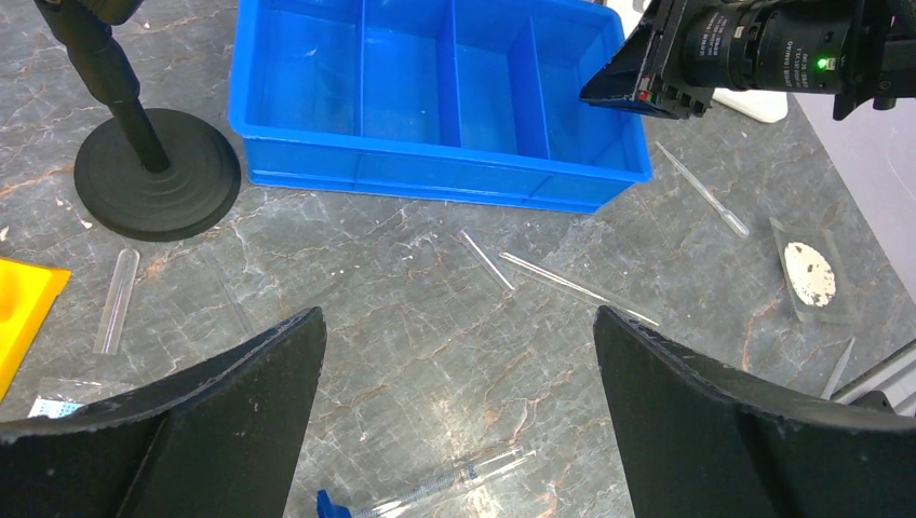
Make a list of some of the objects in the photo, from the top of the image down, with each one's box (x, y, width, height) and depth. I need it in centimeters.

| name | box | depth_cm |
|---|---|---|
| blue divided tray | [229, 0, 421, 213] | 47.8 |
| black round stand | [73, 109, 168, 133] | 35.8 |
| clear plastic bag | [770, 218, 88, 106] | 56.8 |
| white plastic object | [93, 248, 46, 107] | 32.1 |
| yellow plastic tray | [0, 258, 70, 142] | 30.3 |
| white plastic object | [353, 445, 183, 73] | 36.7 |

